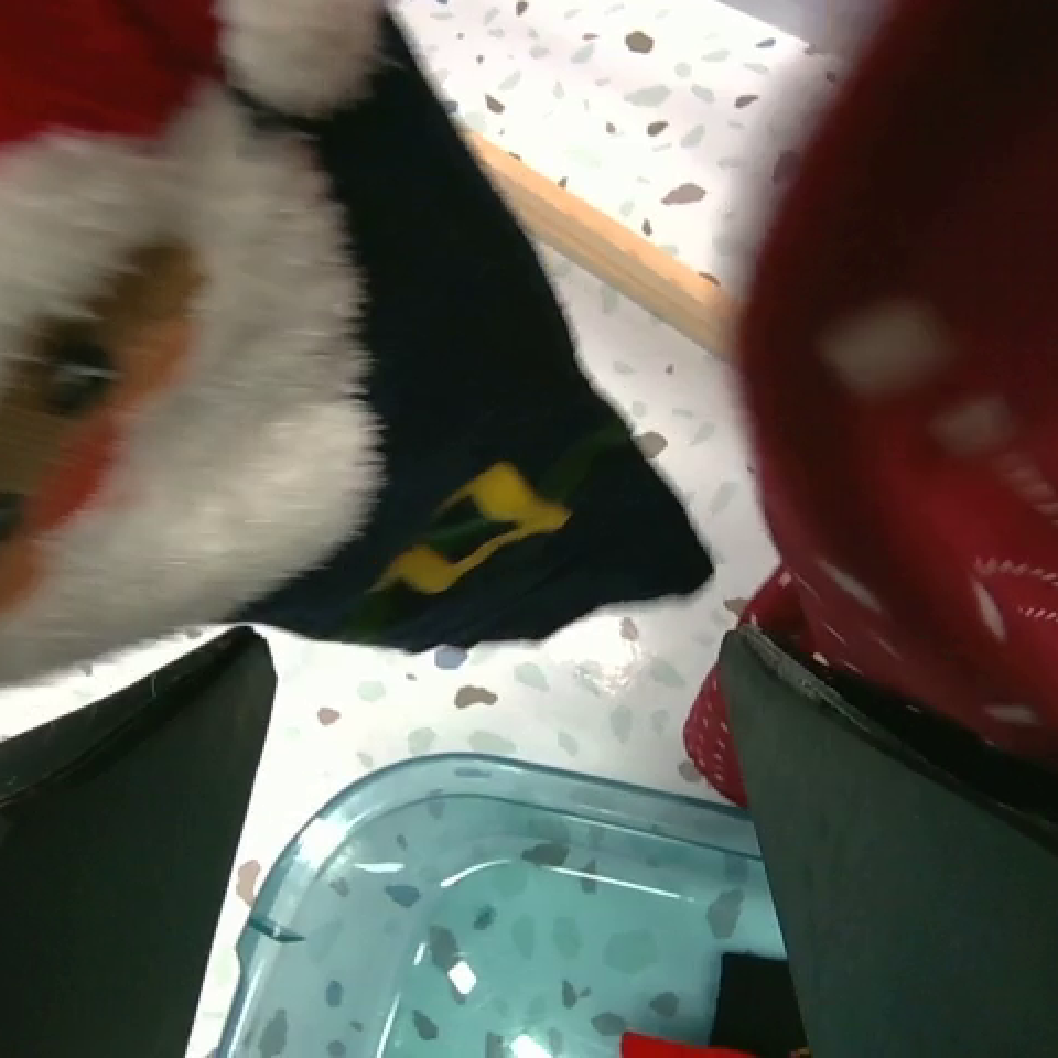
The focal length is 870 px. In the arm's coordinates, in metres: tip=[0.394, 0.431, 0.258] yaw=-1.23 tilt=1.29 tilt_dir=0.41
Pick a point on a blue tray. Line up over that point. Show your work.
Blue tray: pixel (470, 904)
Going straight down, the gripper lands at: (597, 774)
Gap right in the picture ≈ -0.065 m
Gap up in the picture ≈ -0.040 m
Picture right, in the arm's axes = (cos(yaw), sin(yaw)) = (cos(-1.23), sin(-1.23)) = (0.334, -0.942)
Picture up, in the arm's axes = (-sin(yaw), cos(yaw)) = (0.942, 0.334)
Move = gap right × picture right + gap up × picture up = -0.065 × (0.334, -0.942) + (-0.040) × (0.942, 0.334) = (-0.059, 0.048) m
Goal = tip + move = (0.394, 0.431) + (-0.059, 0.048) = (0.335, 0.479) m
Length of the move = √((-0.059)² + 0.048²) = 0.076 m
Lined up to begin with (within 0.02 m)? 0.076 ≥ 0.02, so no
